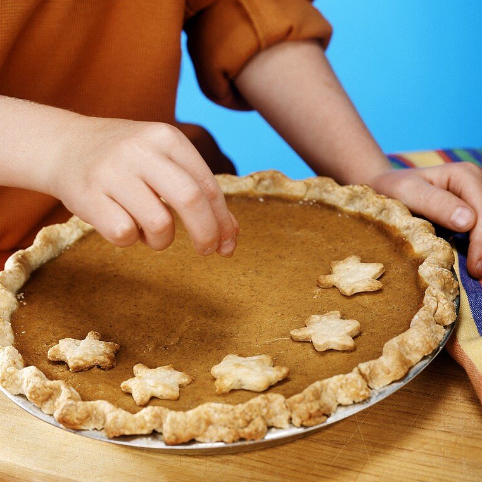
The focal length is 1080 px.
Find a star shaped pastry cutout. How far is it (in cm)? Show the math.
Position in the image: (247, 373)
Endpoints: (213, 375), (287, 370)
Span in the image = √((287 − 213)² + (375 − 370)²) = 74 px
True span ≈ 3.6 cm
Distance from the camera = focal length × true span ÷ span in the image = 1080 × 3.6 ÷ 74 = 52.5 cm
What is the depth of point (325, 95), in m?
0.773
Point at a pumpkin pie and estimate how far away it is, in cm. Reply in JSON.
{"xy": [221, 313], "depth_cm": 58.5}
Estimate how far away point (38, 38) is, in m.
0.728
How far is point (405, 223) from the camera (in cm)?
62.6
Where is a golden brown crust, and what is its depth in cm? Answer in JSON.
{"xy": [263, 404], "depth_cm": 50.1}
